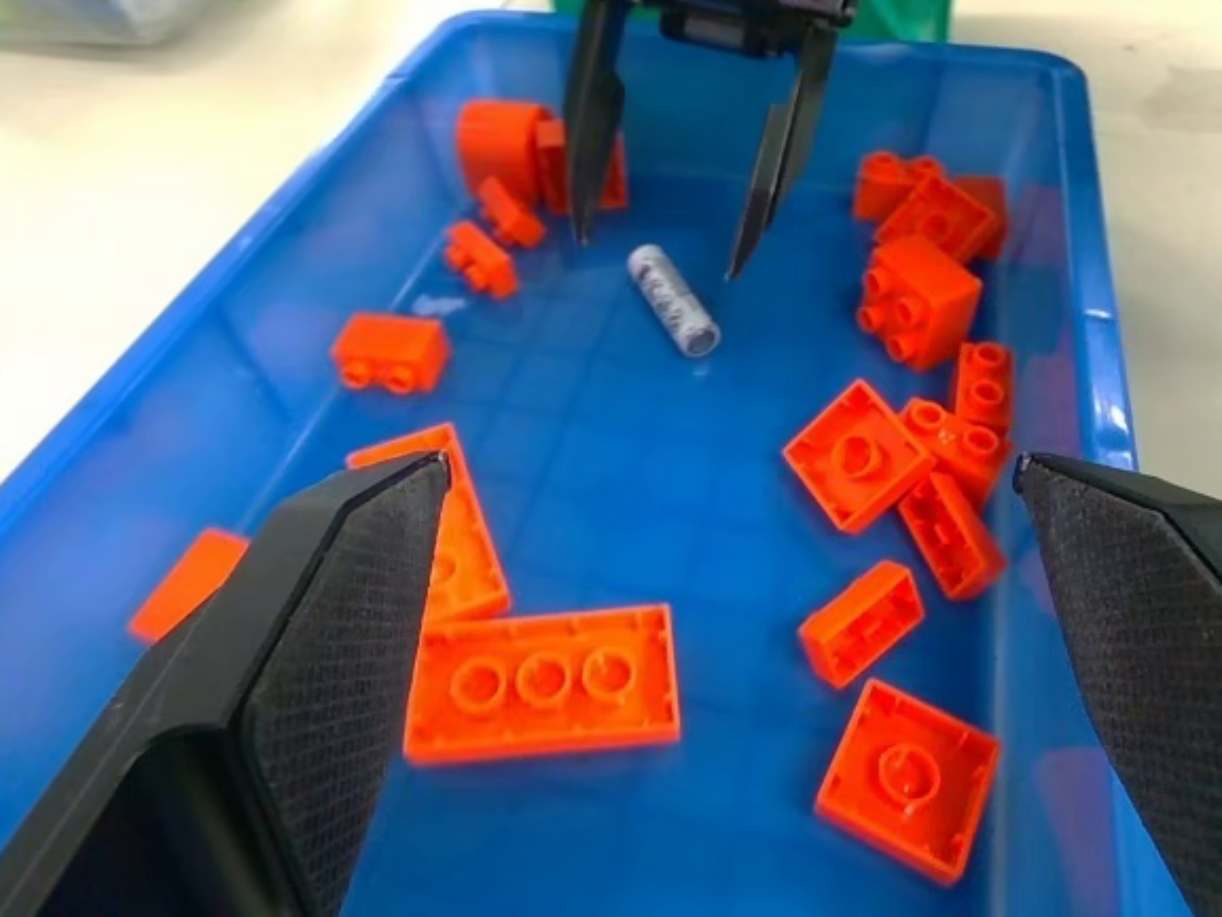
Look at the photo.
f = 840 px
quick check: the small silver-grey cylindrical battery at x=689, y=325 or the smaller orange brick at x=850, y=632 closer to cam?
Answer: The smaller orange brick is nearer the lens.
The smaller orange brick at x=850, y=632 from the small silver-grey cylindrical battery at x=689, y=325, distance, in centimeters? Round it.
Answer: Just about 11 centimeters.
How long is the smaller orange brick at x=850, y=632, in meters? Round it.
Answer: 0.03 meters or so.
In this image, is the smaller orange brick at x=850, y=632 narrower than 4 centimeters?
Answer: yes
